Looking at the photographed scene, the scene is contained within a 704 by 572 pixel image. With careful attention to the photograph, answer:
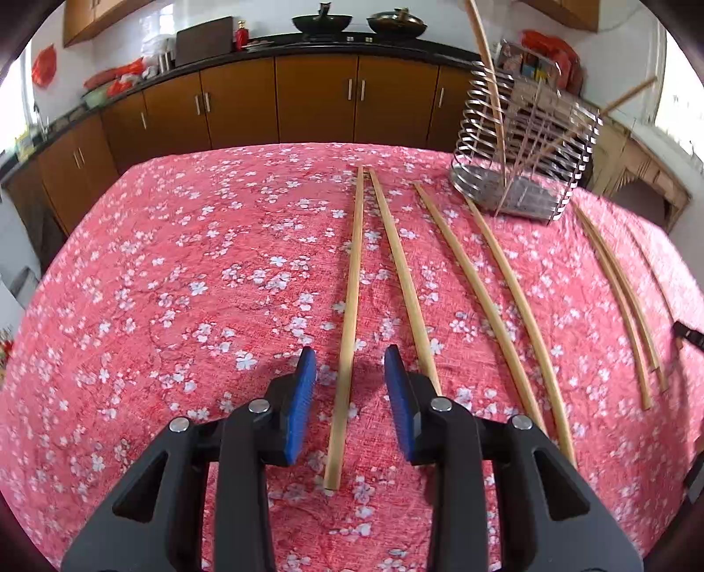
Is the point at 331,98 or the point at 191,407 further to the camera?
the point at 331,98

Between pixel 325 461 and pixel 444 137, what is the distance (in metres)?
1.480

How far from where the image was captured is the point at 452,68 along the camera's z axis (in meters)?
0.897

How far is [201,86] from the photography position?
0.892 metres

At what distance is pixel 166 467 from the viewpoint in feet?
0.153

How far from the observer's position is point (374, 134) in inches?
47.39

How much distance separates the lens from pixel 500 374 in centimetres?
12.7

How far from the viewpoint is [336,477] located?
3.71 inches

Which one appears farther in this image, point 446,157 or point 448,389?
point 446,157

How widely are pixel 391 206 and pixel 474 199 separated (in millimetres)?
82

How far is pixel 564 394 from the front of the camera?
11.7 cm

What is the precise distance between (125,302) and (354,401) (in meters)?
0.165

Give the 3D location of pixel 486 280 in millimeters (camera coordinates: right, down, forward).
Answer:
(93, -4, 171)

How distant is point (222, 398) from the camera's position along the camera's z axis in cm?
11.2

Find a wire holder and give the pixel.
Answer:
[526,145]

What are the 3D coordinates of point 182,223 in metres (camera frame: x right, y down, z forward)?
(-0.143, -0.053, 0.194)

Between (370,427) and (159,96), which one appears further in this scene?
(159,96)

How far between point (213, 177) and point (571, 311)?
348mm
